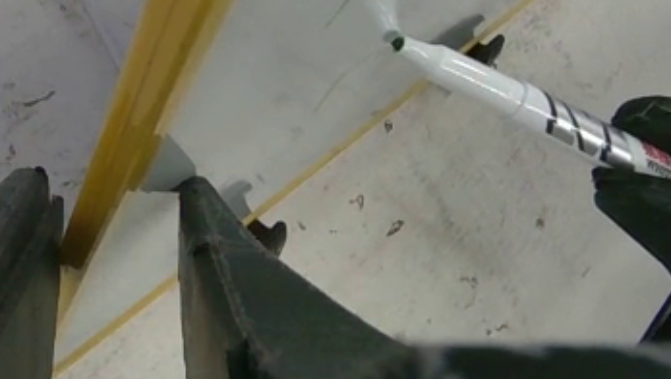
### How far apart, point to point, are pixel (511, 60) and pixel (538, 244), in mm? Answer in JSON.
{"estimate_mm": 92}

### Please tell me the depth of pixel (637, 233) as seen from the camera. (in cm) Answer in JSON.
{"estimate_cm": 21.0}

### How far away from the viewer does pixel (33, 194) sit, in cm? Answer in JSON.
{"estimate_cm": 12.1}

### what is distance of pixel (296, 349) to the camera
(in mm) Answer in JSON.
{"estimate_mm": 76}

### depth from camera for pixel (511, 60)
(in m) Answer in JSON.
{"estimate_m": 0.442}

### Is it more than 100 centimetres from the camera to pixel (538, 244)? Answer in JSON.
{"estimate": false}

